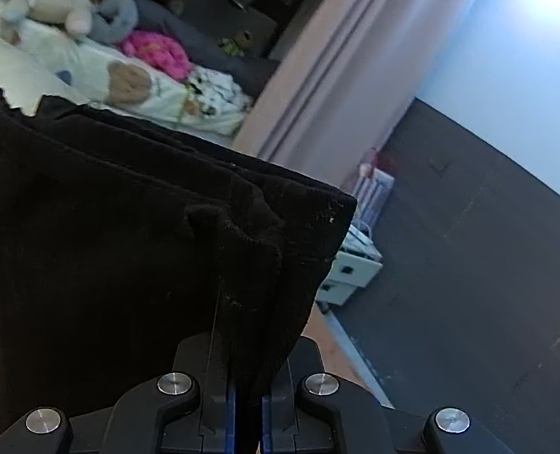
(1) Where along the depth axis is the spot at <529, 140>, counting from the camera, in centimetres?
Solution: Somewhere near 155 cm.
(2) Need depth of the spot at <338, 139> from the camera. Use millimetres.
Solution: Roughly 1892 mm from the viewpoint.
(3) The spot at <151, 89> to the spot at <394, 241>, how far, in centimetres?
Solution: approx 128 cm
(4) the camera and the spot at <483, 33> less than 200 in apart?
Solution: yes
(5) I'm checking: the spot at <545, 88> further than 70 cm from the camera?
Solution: yes
